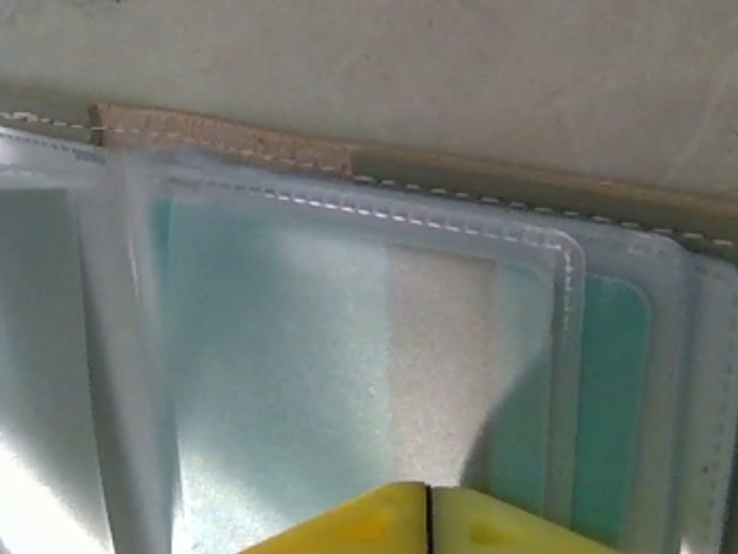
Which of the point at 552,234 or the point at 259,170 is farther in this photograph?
the point at 259,170

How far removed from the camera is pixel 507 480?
0.096 meters

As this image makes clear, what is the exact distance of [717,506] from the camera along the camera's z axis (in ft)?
0.279

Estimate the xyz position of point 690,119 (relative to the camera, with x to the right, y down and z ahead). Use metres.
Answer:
(0.030, -0.015, 0.075)

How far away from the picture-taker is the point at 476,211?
89 mm

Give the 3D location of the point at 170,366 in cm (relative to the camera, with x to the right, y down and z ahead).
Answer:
(-2.8, 1.2, 12.0)

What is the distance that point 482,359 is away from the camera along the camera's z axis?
0.092 m

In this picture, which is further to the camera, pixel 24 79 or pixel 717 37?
pixel 24 79

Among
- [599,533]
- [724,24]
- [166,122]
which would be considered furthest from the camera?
[166,122]

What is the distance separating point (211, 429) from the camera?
12.0cm

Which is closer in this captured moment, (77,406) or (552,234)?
(552,234)

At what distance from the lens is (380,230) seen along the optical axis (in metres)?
0.094

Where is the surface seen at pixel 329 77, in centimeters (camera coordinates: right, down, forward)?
(-0.4, -2.3, 9.6)

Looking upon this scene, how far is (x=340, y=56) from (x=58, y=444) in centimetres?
7.8

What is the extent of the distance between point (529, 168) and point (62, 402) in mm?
82

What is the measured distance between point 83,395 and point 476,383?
6.7 cm

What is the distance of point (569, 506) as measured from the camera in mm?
93

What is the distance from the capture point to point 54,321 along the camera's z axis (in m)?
0.124

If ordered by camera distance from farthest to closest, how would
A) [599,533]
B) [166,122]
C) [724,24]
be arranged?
[166,122] > [599,533] > [724,24]

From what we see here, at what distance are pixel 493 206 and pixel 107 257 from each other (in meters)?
0.059

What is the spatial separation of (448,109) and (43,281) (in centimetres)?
6.6

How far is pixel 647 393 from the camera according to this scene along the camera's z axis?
0.274 ft
